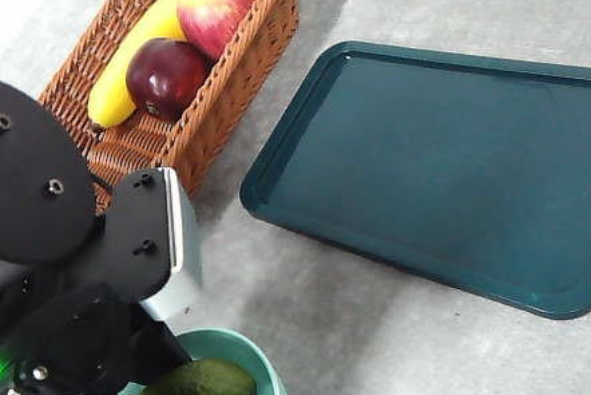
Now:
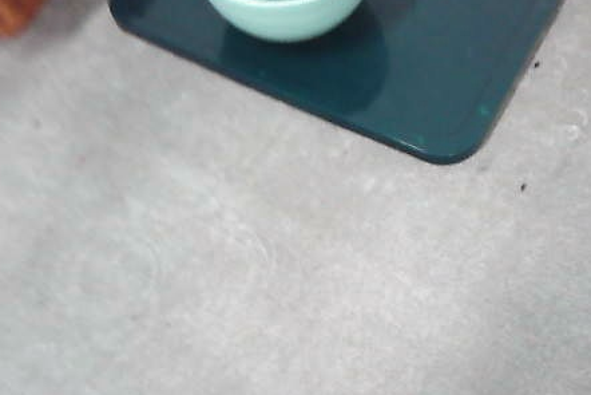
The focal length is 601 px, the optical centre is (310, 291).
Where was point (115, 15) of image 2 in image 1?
[244, 203]
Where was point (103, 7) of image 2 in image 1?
[236, 195]
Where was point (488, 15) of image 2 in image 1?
out of view
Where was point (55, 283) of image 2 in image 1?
out of view
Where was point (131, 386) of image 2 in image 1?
out of view
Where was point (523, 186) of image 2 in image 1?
out of view
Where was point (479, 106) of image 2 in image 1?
out of view
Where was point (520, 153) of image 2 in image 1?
out of view
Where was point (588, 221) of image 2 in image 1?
out of view
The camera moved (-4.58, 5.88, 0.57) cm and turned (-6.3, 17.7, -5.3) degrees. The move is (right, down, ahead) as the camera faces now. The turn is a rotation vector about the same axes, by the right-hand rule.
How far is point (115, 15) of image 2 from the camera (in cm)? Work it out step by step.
Same point in image 1: (244, 203)
Lens distortion: small
With the camera's turn undone = (244, 203) rotated by (6.3, -17.7, 5.3) degrees = (52, 107)
Disparity in y = 107 - 15 = 92 px
Pixels from centre = 107 - 291 = -184 px
Depth = (focal length × move down - pixels from centre × move ahead) / disparity = (601 × 5.88 - (-184) × 0.57) / 92 = (3533.88 - (-104.88)) / 92 = 3638.76 / 92 = 39.6 cm
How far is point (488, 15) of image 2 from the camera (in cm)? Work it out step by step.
Same point in image 1: out of view, so can't triangulate
Depth ≈ 38.0 cm
